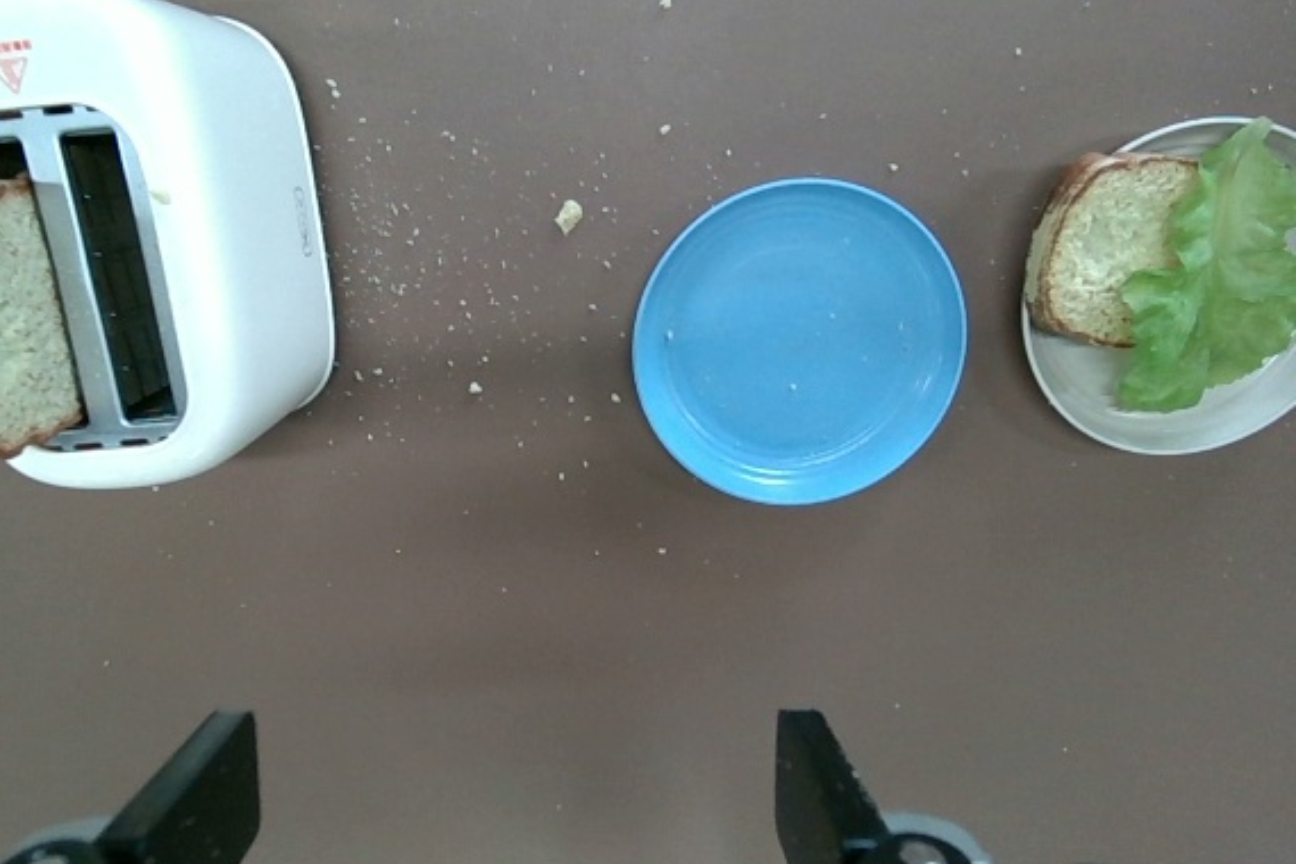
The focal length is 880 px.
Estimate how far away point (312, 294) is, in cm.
50.1
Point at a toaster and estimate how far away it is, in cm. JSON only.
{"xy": [146, 112], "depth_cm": 36.2}
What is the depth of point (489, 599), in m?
0.596
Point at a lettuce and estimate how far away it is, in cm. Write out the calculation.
Location: (1213, 317)
Opposite edges: (1207, 153), (1207, 389)
Apparent size = 389 − 153 = 236 px
Real size ≈ 13.5 cm
Distance from the camera = focal length × real size ÷ apparent size = 880 × 13.5 ÷ 236 = 50.3 cm
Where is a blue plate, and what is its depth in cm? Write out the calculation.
Location: (803, 317)
Opposite edges: (633, 342), (965, 342)
Apparent size = 965 − 633 = 332 px
Real size ≈ 19.7 cm
Distance from the camera = focal length × real size ÷ apparent size = 880 × 19.7 ÷ 332 = 52.2 cm
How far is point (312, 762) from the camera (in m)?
0.635
